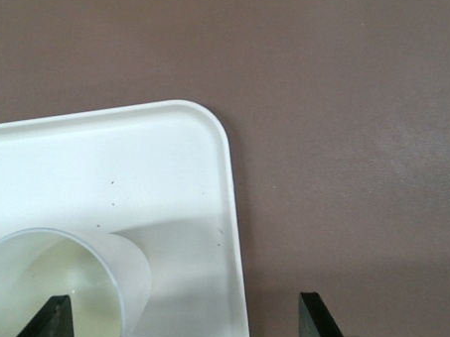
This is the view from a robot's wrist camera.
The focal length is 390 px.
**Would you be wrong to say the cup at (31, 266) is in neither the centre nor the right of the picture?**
no

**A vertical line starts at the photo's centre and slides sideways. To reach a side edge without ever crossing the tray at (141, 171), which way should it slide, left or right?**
right

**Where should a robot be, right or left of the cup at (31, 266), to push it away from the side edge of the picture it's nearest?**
left

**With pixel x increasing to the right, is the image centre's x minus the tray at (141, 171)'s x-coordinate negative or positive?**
positive

